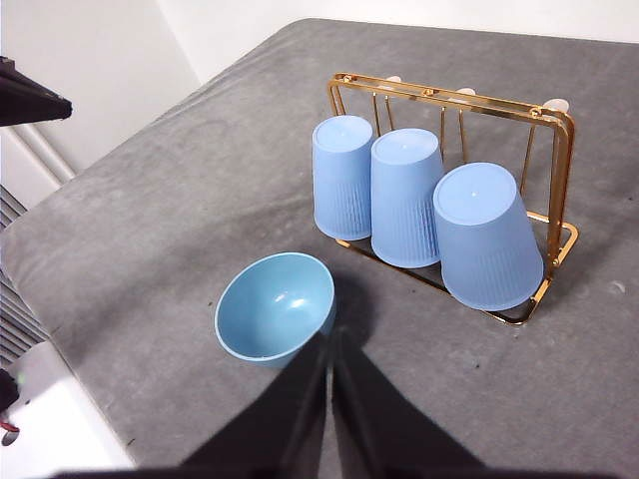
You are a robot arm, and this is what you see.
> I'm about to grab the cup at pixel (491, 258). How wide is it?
6.6 cm
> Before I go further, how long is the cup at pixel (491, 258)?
11.9 cm
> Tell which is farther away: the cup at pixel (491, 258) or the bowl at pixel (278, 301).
the bowl
